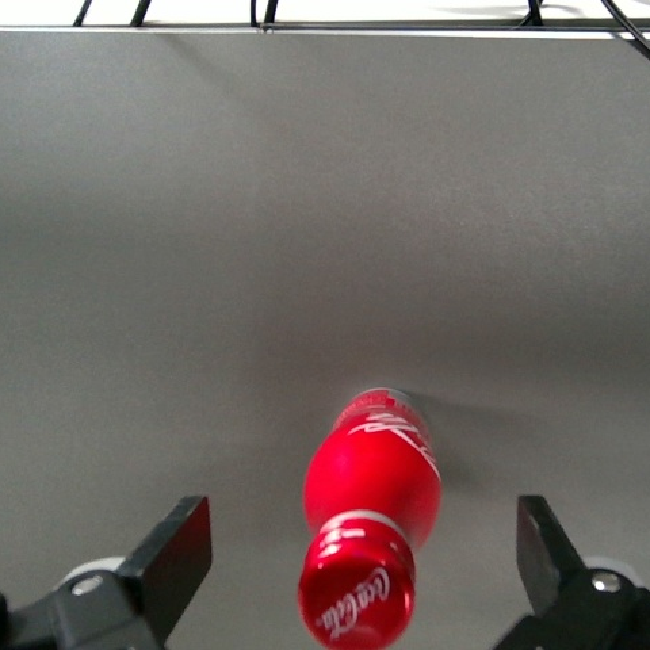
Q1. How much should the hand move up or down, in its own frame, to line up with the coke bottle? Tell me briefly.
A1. 0.007 meters up.

